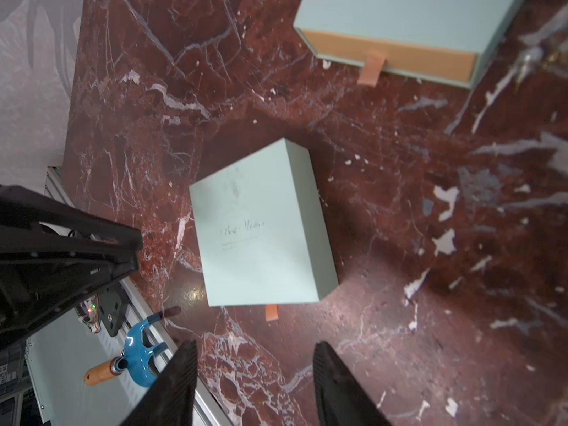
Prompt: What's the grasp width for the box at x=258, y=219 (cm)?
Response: Maybe 9.7 cm.

